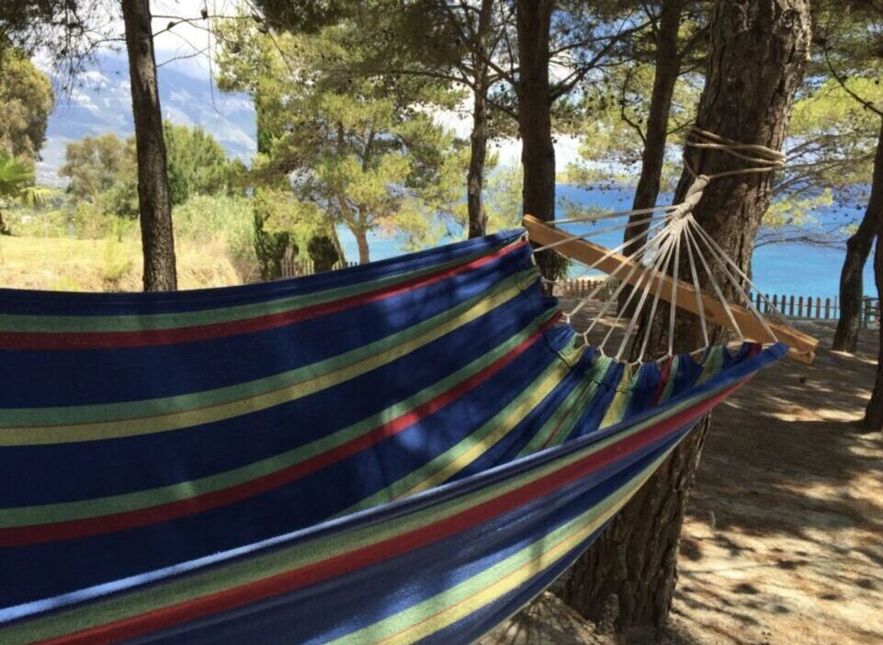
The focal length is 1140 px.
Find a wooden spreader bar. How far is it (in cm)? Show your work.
Position in the image: (687, 289)
Opposite edges: (522, 223), (814, 353)
Apparent size = sqrt((814 - 522)^2 + (353 - 223)^2) = 320 px
Actual size ≈ 85.0 cm
Depth = focal length * actual size / apparent size = 1140 * 85.0 / 320 = 302.8 cm
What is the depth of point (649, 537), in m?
3.196
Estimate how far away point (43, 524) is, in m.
2.841
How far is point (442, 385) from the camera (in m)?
3.116
